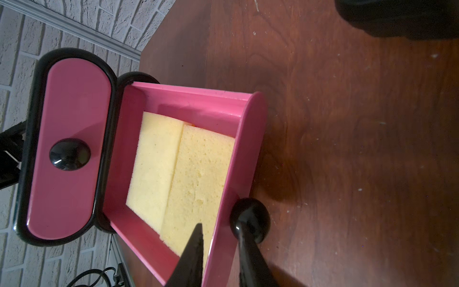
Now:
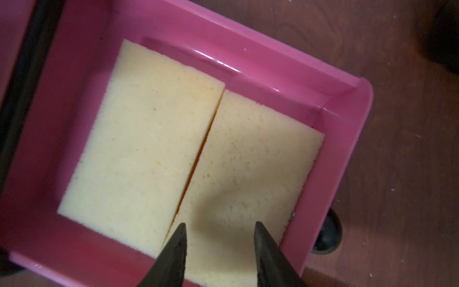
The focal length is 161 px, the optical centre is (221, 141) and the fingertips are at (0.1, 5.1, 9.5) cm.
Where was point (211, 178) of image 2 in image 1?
[181, 183]
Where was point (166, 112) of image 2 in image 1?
[159, 145]
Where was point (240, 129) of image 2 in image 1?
[193, 148]
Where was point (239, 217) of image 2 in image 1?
[197, 210]
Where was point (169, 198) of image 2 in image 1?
[163, 196]
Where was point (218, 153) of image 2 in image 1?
[183, 166]
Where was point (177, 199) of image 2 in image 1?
[166, 197]
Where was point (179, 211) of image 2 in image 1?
[168, 205]
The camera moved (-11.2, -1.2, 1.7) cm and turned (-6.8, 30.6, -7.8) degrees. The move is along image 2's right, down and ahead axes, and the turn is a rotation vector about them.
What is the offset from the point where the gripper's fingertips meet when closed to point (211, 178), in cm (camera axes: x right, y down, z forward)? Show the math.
Match in image 1: (181, 183)
Lens distortion: small
Corrected for the turn = (181, 183) rotated by (6.8, -30.6, 7.8) degrees = (59, 159)
Disparity in x = 59 - 211 = -152 px
Pixels from centre = 59 - 221 = -162 px
Depth = (focal length * move right - pixels from centre * move ahead) / disparity = (161 * (-11.2) - (-162) * 1.7) / (-152) = (-1803.2 - (-275.4)) / (-152) = -1527.8 / (-152) = 10.1 cm
Right of the camera = (x - centre x) * depth / focal length = (211 - 221) * 10.1 / 161 = -0.6 cm
Down from the camera = (y - centre y) * depth / focal length = (178 - 141) * 10.1 / 161 = 2.3 cm
From the fingertips = (right, down, depth) - fingertips = (-0.6, 2.3, 10.1) - (0.1, 5.1, 9.5) = (-0.7, -2.8, 0.6) cm
Is that point where the fingertips would close? no
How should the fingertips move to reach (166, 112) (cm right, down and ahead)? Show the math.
Match in image 1: (159, 145)
Lens distortion: small
Corrected for the turn = (159, 145) rotated by (6.8, -30.6, 7.8) degrees = (18, 102)
Disparity in x = 18 - 166 = -148 px
Pixels from centre = 18 - 221 = -203 px
Depth = (focal length * move right - pixels from centre * move ahead) / disparity = (161 * (-11.2) - (-203) * 1.7) / (-148) = (-1803.2 - (-345.1)) / (-148) = -1458.1 / (-148) = 9.9 cm
Right of the camera: about -3.4 cm
Down from the camera: about -1.6 cm
From the fingertips = (right, down, depth) - fingertips = (-3.4, -1.6, 9.9) - (0.1, 5.1, 9.5) = (-3.5, -6.7, 0.4) cm
Is that point where the fingertips would close? no
